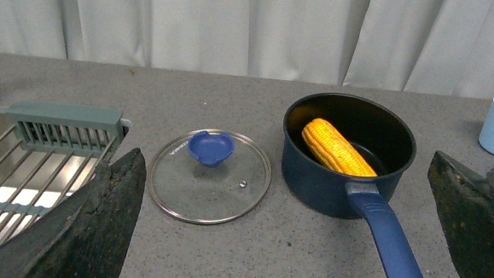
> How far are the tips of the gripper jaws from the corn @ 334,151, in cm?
35.8 cm.
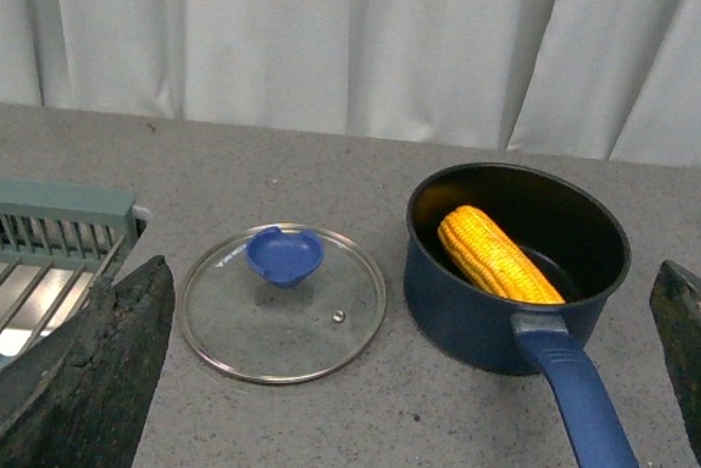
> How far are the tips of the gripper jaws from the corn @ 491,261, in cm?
35.7 cm.
